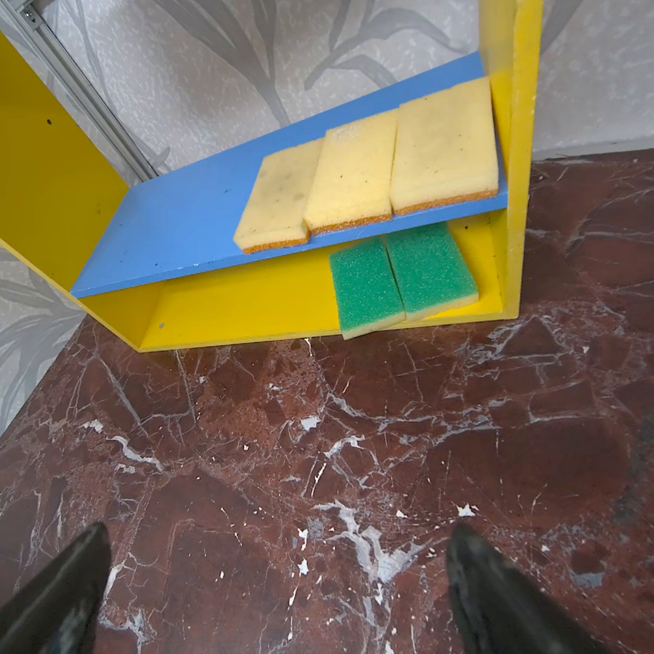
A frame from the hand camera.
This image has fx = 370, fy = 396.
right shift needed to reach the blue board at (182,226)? No.
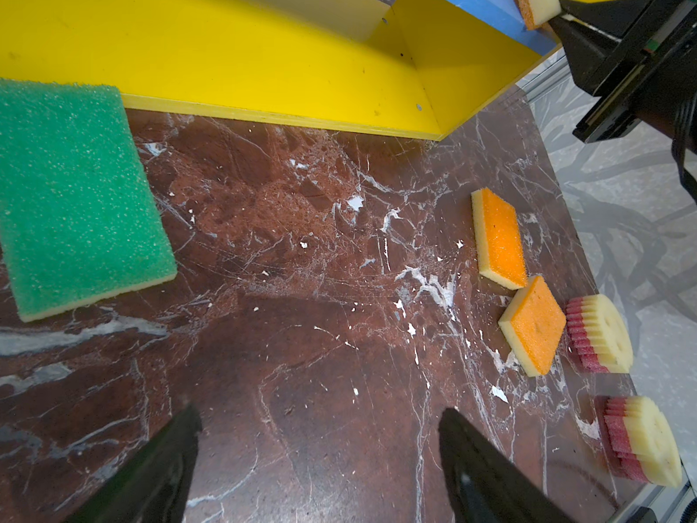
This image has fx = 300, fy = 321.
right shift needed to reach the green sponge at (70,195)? No.
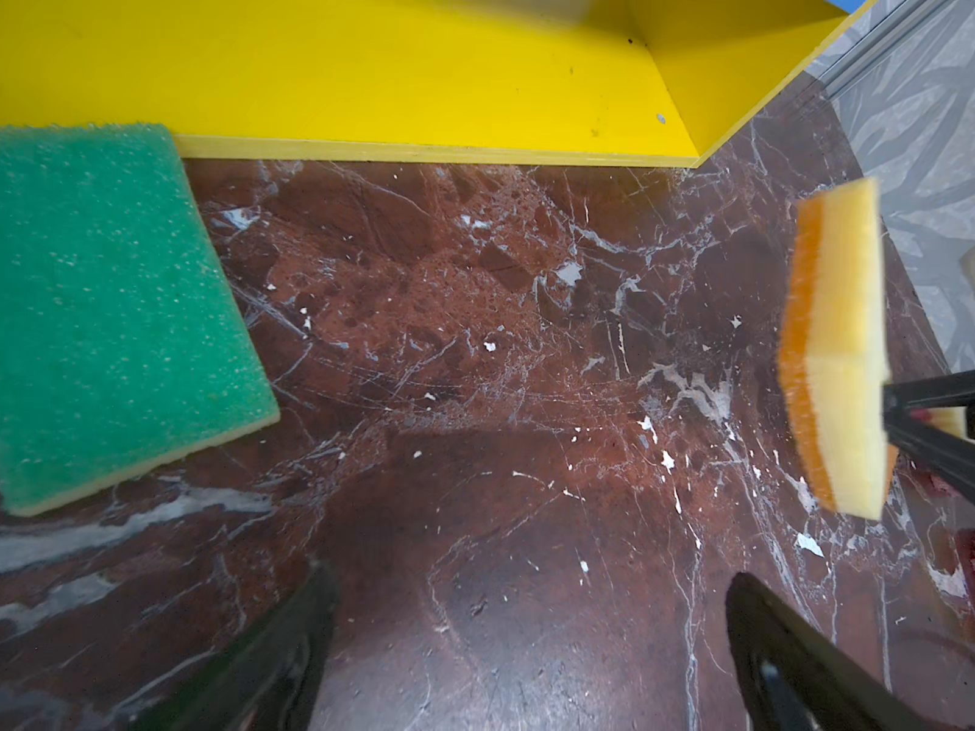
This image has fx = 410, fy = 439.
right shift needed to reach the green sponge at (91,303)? No.
